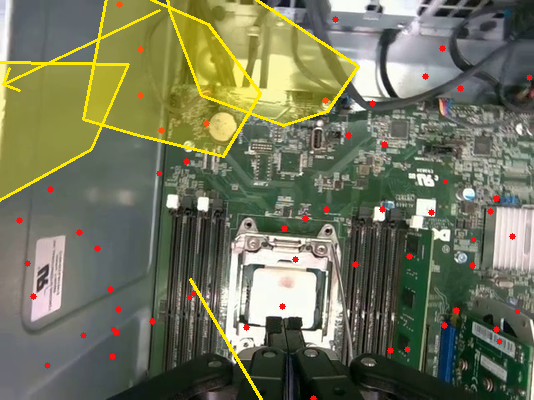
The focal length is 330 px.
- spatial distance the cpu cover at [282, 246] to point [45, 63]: 16.4 cm
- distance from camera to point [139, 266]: 21.0 cm
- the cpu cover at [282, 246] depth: 22.6 cm
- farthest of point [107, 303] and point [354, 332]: point [354, 332]
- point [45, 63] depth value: 10.7 cm
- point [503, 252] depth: 21.8 cm
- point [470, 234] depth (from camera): 22.7 cm
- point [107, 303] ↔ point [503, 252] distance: 24.6 cm
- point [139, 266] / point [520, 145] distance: 26.9 cm
